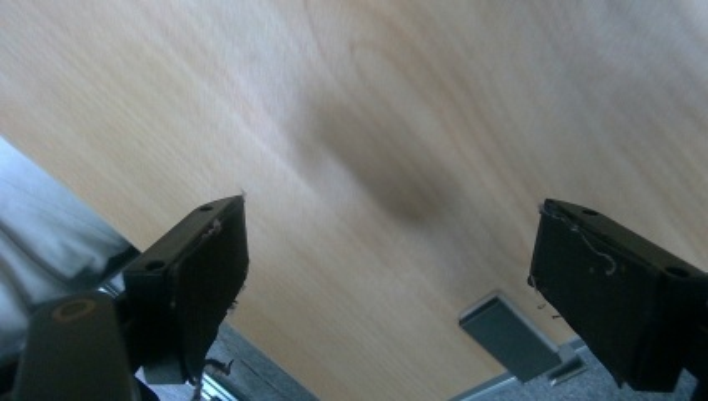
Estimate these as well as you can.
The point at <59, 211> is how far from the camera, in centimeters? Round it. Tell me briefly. In camera coordinates, the point at <59, 211> has a depth of 22 centimeters.
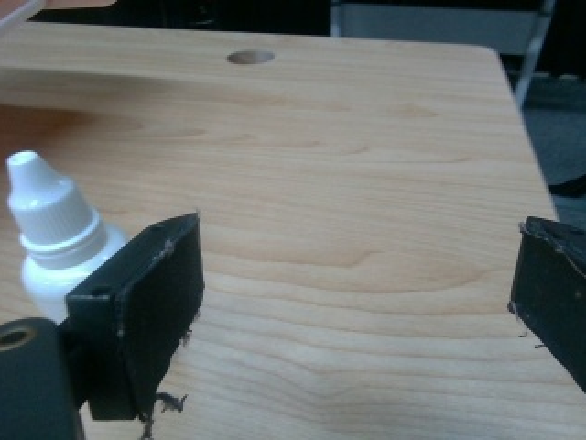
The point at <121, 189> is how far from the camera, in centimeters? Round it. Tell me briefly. In camera coordinates, the point at <121, 189> has a depth of 24 centimeters.
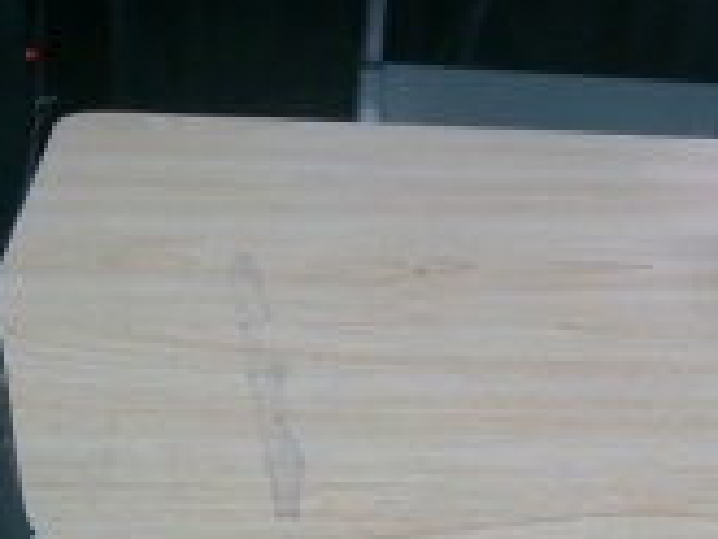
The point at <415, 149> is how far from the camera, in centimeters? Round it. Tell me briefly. In camera coordinates, the point at <415, 149> has a depth of 50 centimeters.
